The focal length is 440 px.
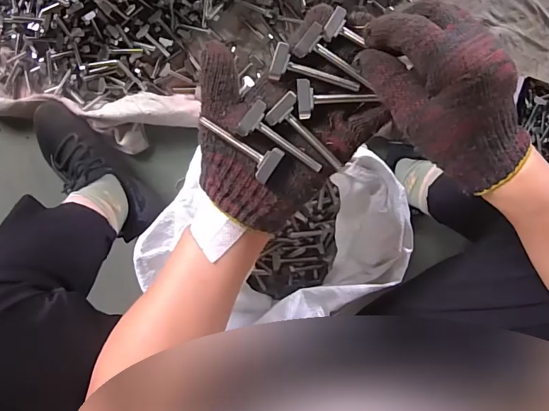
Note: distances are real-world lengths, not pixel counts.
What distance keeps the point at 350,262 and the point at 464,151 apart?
0.879 feet

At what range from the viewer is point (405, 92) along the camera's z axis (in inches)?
9.66

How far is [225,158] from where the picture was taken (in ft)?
0.96

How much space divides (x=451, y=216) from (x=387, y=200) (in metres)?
0.14

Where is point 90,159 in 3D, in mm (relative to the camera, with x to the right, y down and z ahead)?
(-248, -58, 545)

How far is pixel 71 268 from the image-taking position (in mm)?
380

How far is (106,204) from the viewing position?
51.0cm

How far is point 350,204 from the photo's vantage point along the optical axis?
1.474 feet

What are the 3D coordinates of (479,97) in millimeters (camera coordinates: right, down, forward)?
(113, -58, 215)

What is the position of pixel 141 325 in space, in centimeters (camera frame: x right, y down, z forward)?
(-9.5, 8.7, 29.3)

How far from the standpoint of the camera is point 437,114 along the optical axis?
0.23 metres

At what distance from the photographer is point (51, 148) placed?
0.56 m

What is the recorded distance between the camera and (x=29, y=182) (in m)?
0.66

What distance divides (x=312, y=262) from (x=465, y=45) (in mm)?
409

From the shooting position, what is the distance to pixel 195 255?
30.1cm
